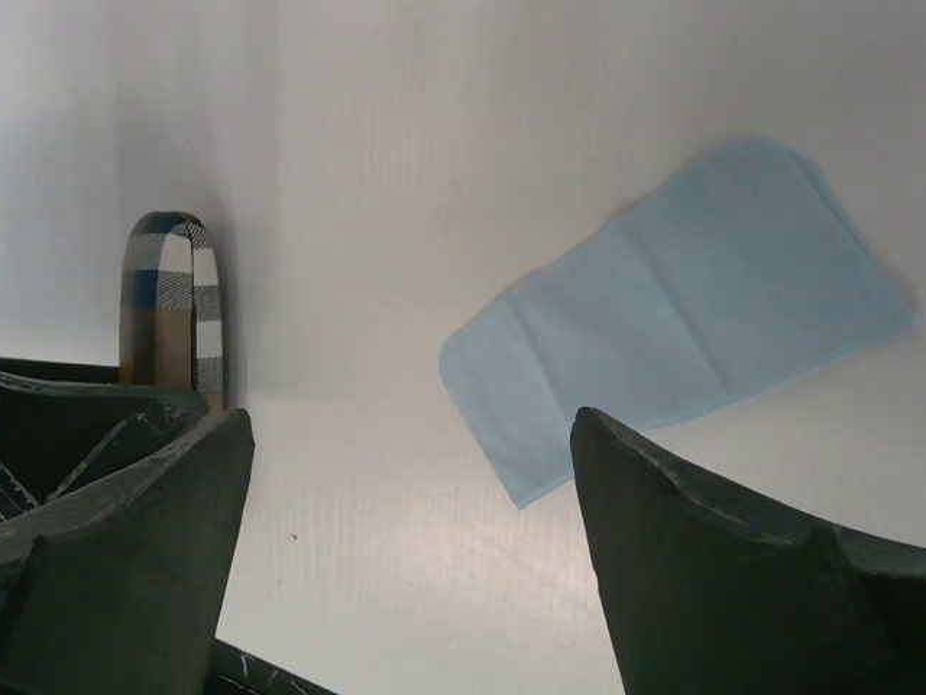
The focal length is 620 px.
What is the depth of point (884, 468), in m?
0.17
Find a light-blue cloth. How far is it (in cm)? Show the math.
Location: (727, 288)
Opposite edges: (472, 429), (847, 219)
Size in pixels = √((847 - 472)² + (429 - 219)²) = 430 px
True size ≈ 13.4 cm
Depth = focal length × true size / size in pixels = 620 × 13.4 / 430 = 19.3 cm
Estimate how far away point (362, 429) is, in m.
0.26
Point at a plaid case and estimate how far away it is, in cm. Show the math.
Location: (168, 296)
Opposite edges: (120, 312), (220, 312)
Size in pixels = 220 - 120 = 100 px
True size ≈ 4.4 cm
Depth = focal length × true size / size in pixels = 620 × 4.4 / 100 = 27.3 cm
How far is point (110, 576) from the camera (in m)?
0.08
